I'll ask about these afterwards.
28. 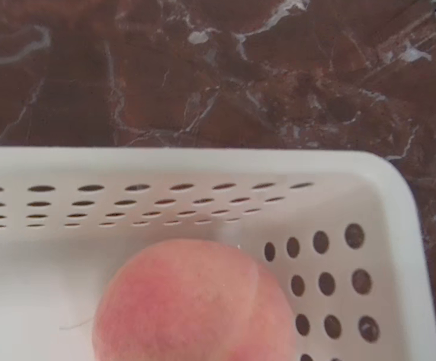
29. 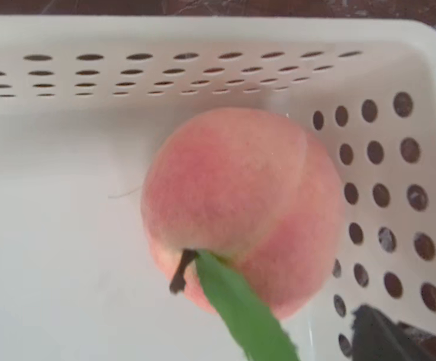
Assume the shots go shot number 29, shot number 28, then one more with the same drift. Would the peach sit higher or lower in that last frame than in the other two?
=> lower
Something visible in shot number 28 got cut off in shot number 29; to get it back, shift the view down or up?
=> up
